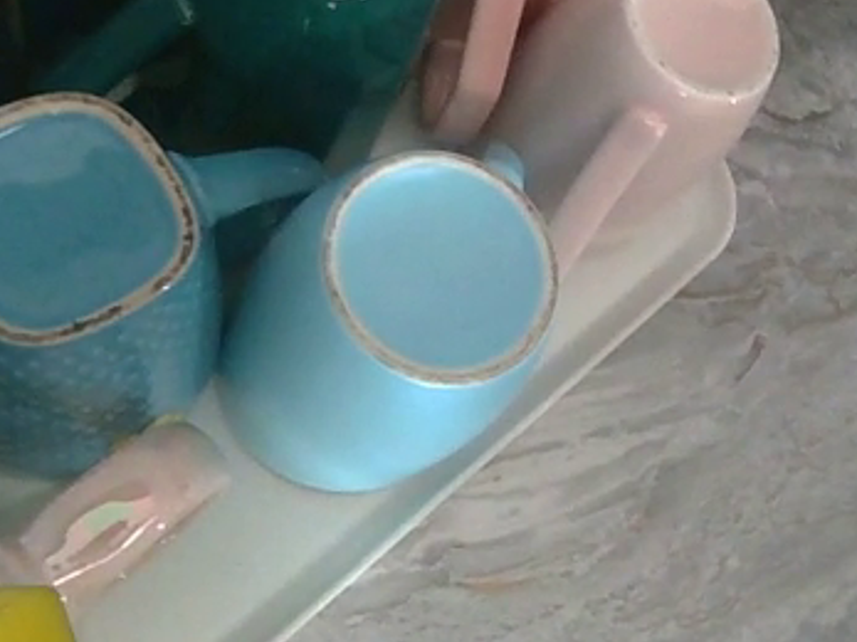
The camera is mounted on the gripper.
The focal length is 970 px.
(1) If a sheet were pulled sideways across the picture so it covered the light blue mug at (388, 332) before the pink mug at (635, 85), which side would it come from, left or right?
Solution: left
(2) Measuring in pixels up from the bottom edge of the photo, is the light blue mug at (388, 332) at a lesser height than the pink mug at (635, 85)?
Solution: yes
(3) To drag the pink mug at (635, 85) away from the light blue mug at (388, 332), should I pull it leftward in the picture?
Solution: no
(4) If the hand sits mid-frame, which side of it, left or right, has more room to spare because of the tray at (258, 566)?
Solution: right
